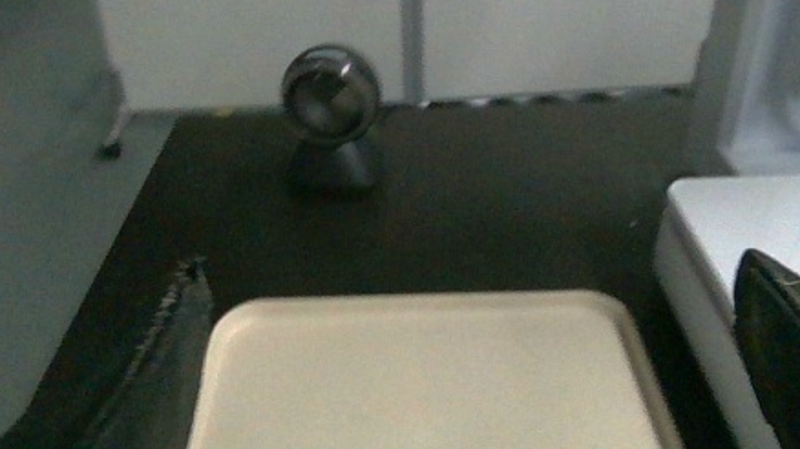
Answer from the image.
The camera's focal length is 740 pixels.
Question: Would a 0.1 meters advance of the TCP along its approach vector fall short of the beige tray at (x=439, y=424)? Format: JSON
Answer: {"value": true}

